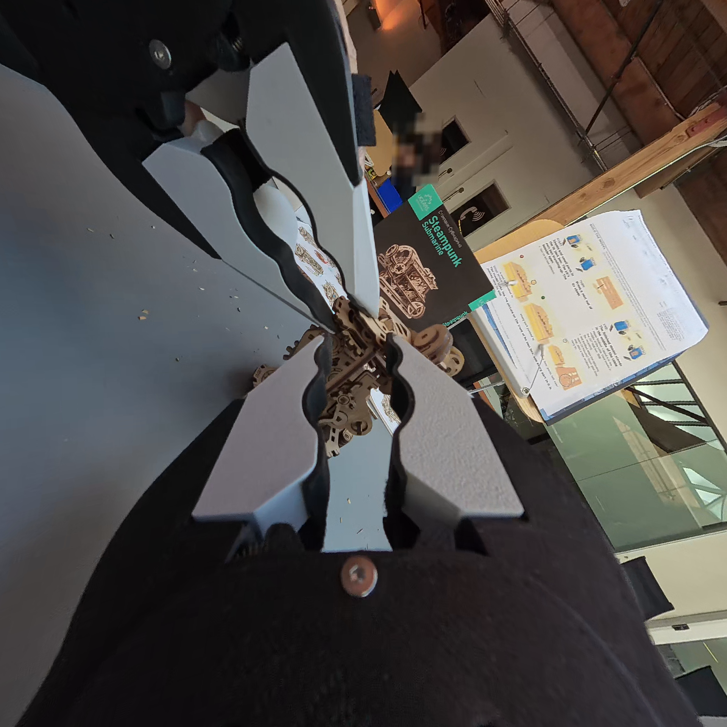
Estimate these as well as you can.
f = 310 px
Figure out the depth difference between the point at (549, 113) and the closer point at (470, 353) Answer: approx. 2.44 meters
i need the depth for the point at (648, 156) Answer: approx. 2.22 meters
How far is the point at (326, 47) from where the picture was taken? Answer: approx. 0.08 meters
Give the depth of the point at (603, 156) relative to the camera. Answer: approx. 3.66 meters
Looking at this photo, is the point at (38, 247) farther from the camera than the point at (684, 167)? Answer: no
